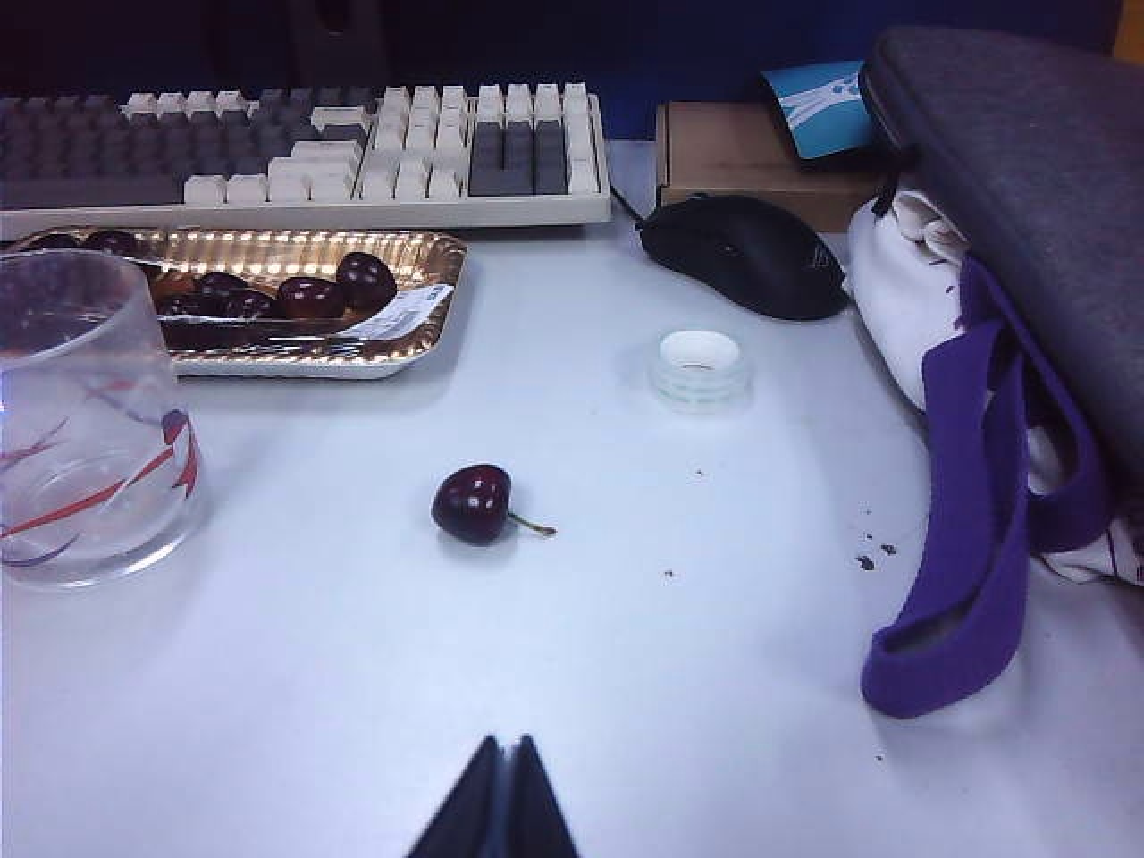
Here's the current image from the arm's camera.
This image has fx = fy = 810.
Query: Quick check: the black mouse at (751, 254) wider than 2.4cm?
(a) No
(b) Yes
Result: (b)
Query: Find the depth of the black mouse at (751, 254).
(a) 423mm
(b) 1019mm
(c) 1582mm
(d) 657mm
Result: (a)
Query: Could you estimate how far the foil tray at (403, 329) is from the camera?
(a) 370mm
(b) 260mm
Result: (a)
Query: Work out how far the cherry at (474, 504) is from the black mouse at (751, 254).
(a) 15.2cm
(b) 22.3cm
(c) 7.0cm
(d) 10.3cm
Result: (b)
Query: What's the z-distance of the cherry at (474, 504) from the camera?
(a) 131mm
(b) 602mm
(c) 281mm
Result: (c)
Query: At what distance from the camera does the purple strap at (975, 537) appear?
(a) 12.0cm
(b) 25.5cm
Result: (b)
